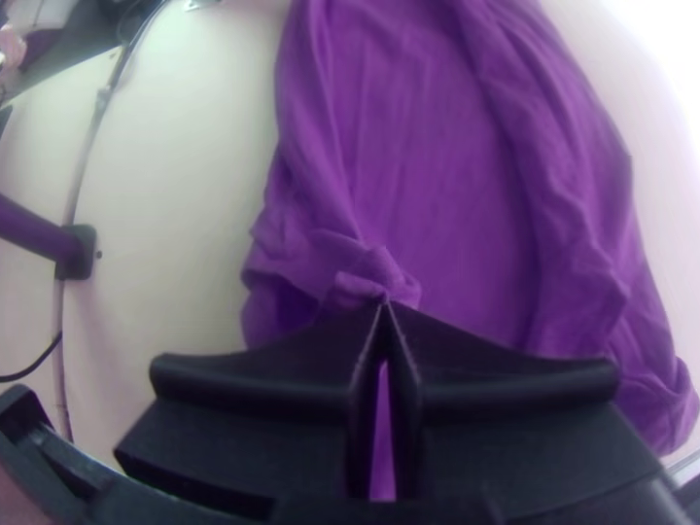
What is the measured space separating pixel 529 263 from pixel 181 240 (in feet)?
0.792

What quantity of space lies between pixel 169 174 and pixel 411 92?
7.92 inches

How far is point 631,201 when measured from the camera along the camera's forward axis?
198 millimetres

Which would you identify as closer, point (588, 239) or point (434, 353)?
point (434, 353)

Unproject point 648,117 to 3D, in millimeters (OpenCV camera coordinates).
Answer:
(349, -161, 245)

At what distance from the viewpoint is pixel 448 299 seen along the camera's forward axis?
20.4 centimetres

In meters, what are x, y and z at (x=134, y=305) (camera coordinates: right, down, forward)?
(-0.157, 0.036, 0.205)

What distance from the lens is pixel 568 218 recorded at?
0.604ft

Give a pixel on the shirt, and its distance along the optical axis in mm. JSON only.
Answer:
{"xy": [435, 157], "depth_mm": 224}

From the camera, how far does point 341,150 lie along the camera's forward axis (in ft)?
0.720

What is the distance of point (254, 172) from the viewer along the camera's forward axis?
226 millimetres

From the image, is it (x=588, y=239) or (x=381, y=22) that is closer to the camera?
(x=588, y=239)

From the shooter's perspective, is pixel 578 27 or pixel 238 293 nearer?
pixel 238 293

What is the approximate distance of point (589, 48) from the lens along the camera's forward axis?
10.51 inches

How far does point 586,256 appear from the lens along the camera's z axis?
17.3cm

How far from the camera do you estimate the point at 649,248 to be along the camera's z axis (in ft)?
0.690

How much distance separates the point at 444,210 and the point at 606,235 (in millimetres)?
130

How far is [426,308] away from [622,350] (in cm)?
15.0
